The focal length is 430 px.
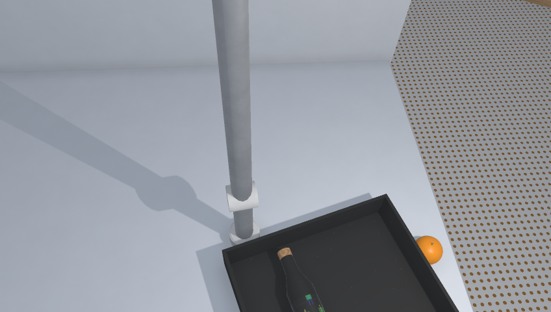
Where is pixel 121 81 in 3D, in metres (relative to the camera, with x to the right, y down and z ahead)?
(-0.463, -0.223, 1.290)

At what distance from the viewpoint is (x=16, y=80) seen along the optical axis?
127.8 cm

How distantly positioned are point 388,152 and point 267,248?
1.429 ft

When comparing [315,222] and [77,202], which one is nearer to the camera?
[315,222]

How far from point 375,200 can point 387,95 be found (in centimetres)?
42.5

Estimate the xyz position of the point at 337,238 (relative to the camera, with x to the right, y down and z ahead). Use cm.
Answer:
(14.6, 19.3, 101.1)

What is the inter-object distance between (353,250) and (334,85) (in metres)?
0.535

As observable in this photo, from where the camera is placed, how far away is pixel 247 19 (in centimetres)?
49.7

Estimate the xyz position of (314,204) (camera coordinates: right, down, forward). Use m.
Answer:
(0.097, 0.120, 1.065)

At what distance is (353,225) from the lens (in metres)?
1.031

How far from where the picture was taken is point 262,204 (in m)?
1.061

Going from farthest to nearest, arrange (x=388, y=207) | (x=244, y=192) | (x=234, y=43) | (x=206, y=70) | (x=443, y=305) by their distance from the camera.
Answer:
(x=206, y=70) → (x=388, y=207) → (x=443, y=305) → (x=244, y=192) → (x=234, y=43)

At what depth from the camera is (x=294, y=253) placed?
3.235ft

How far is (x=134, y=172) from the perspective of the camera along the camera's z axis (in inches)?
43.44

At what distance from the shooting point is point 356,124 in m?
1.220

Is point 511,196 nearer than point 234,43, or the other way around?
point 234,43

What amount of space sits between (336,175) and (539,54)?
1.971 m

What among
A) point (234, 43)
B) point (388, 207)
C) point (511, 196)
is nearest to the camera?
point (234, 43)

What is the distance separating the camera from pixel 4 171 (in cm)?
109.4

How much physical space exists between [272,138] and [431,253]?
0.498 meters

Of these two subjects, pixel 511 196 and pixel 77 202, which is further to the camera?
pixel 511 196

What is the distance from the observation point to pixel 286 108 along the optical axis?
49.06 inches

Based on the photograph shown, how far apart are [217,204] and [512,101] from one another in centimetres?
183.3
